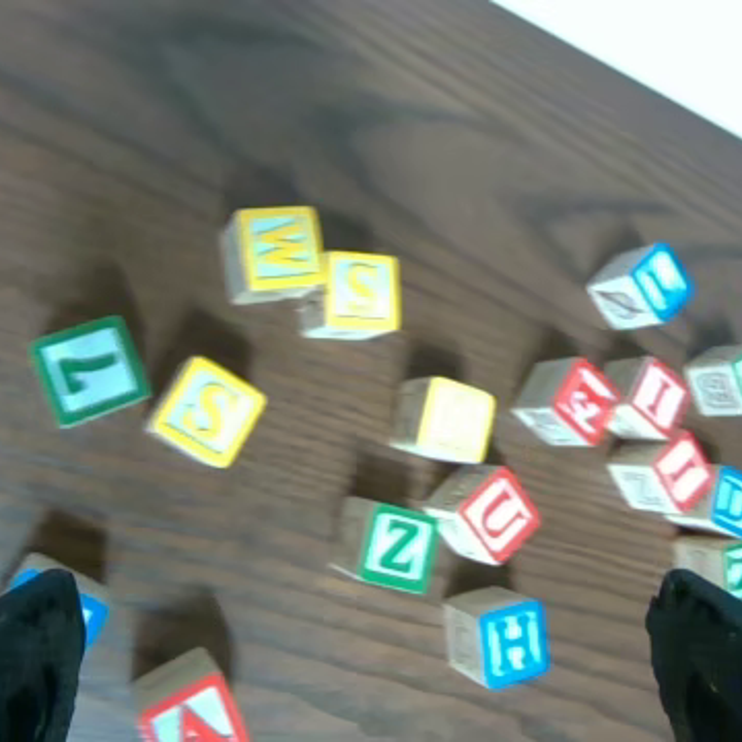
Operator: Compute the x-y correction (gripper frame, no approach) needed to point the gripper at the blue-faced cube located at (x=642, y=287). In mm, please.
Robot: right by 134 / down by 32
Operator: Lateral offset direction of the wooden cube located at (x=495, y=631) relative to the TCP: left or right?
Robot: right
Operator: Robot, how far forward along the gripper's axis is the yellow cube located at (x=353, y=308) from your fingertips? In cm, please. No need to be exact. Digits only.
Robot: 17
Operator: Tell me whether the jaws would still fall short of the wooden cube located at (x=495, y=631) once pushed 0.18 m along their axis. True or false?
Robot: false
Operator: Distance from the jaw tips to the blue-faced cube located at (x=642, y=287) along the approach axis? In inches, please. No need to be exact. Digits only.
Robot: 9
